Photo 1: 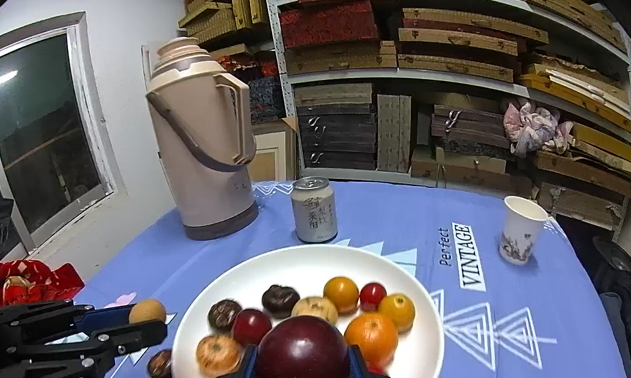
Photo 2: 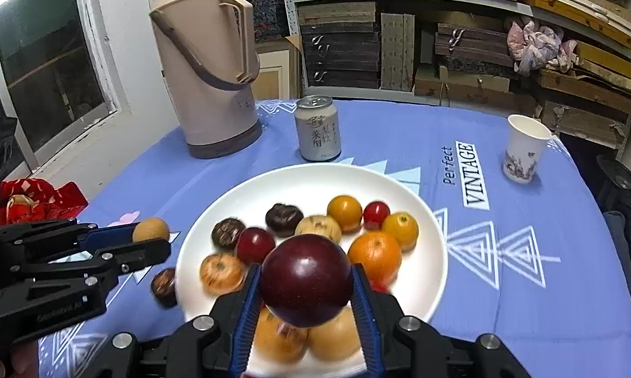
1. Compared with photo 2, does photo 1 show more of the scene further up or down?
Up.
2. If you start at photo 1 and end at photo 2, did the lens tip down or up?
Down.
